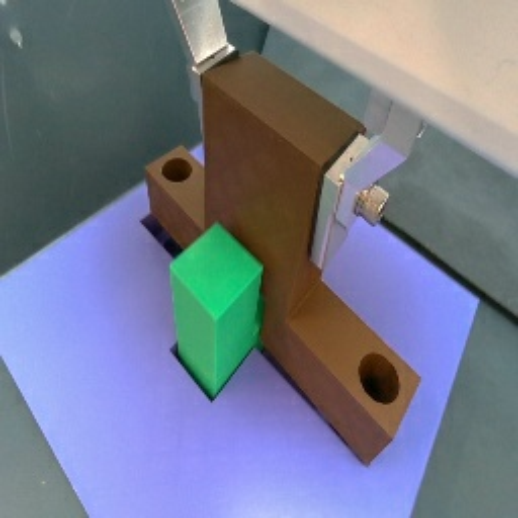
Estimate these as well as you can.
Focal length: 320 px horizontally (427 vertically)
Let me know the depth of the green block. ~13.6 cm
Measure the width of the green block from the image. ~3.9 cm
How long would a straight line from the purple board located at [88, 328] to the green block located at [217, 284] be? ~9.0 cm
how far away is the purple board from the camera in this shot ~17.7 cm
